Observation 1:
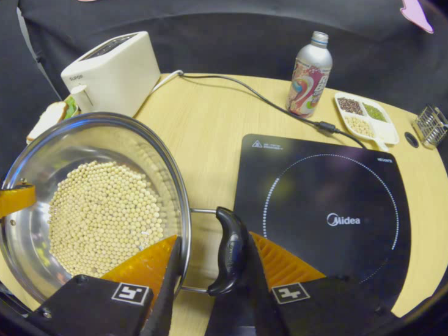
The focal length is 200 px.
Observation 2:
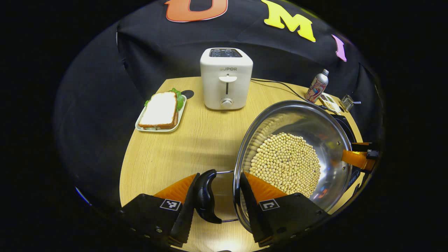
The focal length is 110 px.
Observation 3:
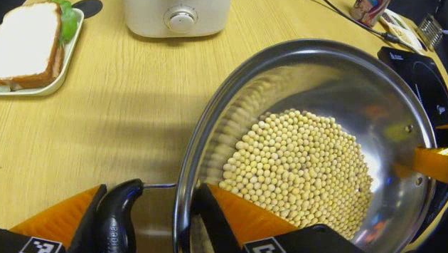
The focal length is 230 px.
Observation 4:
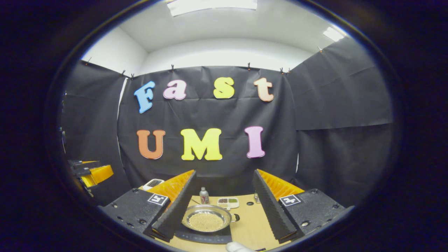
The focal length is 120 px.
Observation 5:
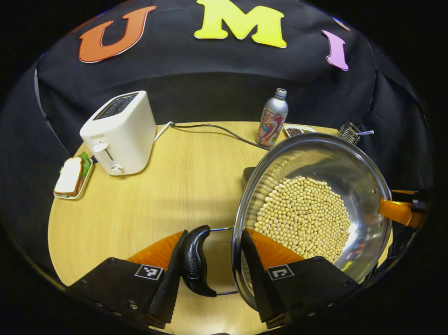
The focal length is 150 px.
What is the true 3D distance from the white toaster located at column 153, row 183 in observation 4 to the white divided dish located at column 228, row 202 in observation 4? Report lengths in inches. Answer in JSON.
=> {"answer_in": 23.9}
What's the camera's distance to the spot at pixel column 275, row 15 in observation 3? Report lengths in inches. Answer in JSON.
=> {"answer_in": 12.3}
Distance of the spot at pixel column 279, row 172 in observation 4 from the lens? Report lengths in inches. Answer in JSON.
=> {"answer_in": 34.4}
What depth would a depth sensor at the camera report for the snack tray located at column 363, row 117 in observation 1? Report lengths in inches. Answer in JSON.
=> {"answer_in": 14.0}
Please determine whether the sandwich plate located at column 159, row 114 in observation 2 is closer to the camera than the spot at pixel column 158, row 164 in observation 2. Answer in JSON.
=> {"answer": false}
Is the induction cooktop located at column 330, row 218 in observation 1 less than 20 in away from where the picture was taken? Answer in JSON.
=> {"answer": true}
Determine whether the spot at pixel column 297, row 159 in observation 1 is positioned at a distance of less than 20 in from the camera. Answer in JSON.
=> {"answer": true}
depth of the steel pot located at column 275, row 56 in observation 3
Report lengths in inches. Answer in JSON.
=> {"answer_in": 6.3}
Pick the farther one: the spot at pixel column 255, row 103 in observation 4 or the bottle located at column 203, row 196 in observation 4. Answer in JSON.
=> {"answer": "spot at pixel column 255, row 103 in observation 4"}
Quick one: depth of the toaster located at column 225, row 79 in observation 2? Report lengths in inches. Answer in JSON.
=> {"answer_in": 8.7}
